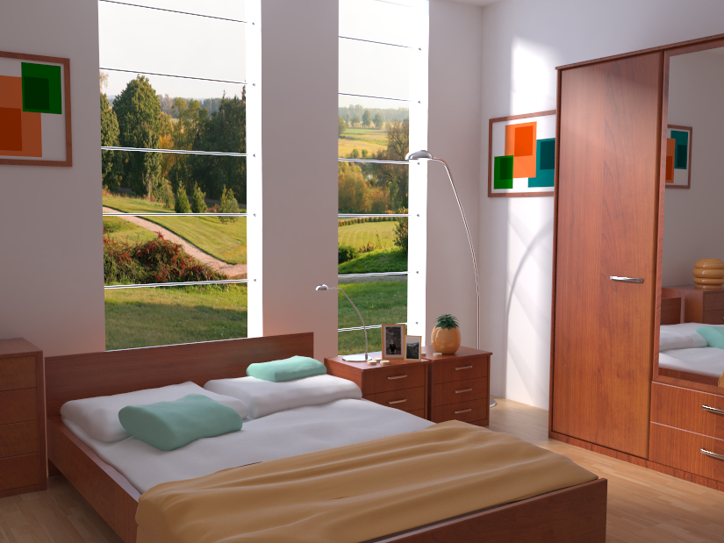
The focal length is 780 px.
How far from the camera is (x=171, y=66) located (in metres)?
6.14

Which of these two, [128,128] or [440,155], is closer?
[440,155]

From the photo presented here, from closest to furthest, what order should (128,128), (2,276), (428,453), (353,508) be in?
(353,508)
(428,453)
(2,276)
(128,128)

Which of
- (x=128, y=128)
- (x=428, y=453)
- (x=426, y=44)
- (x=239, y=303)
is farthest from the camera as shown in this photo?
(x=239, y=303)

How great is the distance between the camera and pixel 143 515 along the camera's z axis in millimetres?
2426

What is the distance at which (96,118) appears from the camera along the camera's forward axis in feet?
12.5

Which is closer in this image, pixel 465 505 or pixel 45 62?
pixel 465 505

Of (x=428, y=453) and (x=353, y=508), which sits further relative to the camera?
(x=428, y=453)

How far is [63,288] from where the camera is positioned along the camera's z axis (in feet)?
12.4

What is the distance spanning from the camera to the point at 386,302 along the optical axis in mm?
6964

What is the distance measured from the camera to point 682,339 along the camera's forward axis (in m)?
3.59

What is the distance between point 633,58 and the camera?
3749 millimetres

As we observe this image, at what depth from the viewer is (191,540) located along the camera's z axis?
2.17 meters

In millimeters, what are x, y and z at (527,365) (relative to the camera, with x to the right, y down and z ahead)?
(1060, 601, 4999)

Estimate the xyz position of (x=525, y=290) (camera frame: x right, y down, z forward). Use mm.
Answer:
(1042, 124, 4996)

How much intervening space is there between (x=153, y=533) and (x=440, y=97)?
3.49 m

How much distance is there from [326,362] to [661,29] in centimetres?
250

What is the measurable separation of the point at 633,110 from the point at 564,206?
61 cm

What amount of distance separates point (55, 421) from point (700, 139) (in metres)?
3.14

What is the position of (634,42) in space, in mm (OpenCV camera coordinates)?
(1478, -1245, 4274)

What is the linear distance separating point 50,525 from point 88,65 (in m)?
2.15

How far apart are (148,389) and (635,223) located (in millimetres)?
2454

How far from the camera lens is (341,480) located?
2.56m
